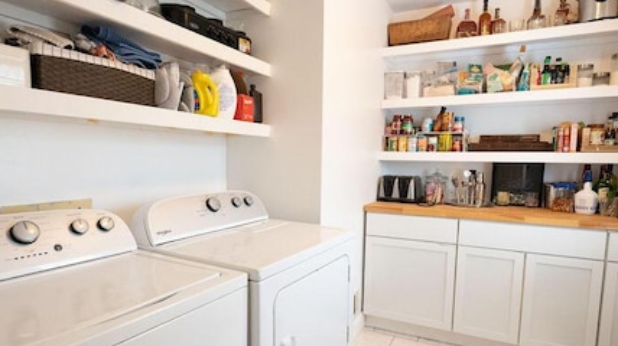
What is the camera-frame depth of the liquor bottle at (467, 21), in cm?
267.6
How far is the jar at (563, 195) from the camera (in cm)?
245.1
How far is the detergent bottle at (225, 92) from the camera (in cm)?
174.0
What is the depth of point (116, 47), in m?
1.379
